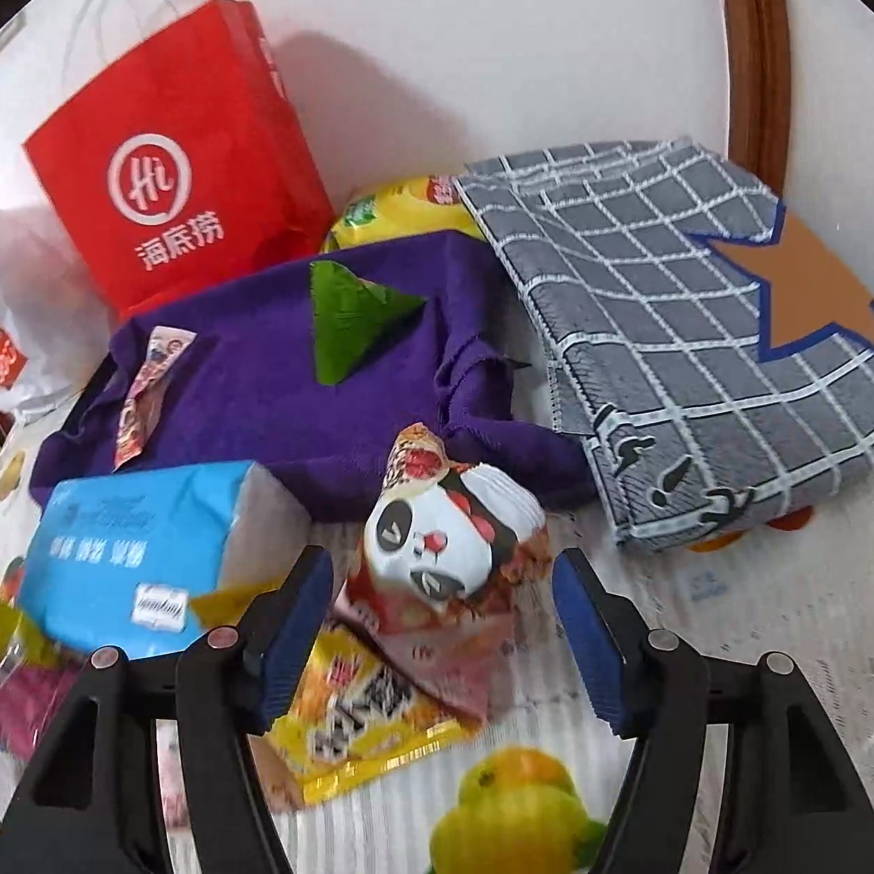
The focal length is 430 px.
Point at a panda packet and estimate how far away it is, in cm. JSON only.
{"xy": [451, 534], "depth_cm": 11.5}
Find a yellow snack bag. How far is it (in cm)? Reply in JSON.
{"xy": [417, 206], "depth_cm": 31.5}
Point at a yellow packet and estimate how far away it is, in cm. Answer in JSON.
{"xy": [355, 722], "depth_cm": 10.8}
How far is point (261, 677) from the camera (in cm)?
6.6
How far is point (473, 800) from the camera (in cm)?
11.0
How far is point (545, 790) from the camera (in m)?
0.108
